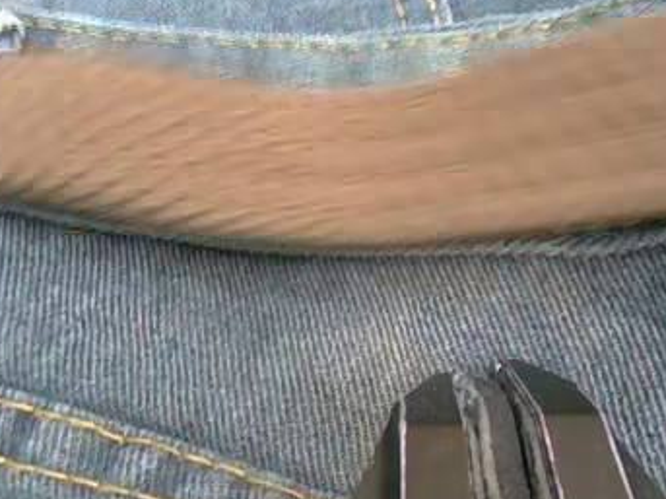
### Report the point-to-point distance between point column 6, row 371 and point column 123, row 266. (Unit: cm) Just the number.
2.2

### Report the point-to-point distance between point column 612, row 210 and point column 30, row 453. (Unit: cm) Just the number.
8.4

### Report the point-to-point distance between point column 414, row 41 and point column 47, row 206. (Unit: cm) Just the number.
6.3

### From where this photo was taken, how far away is point column 612, row 210 in cm? Just the number.
9.6

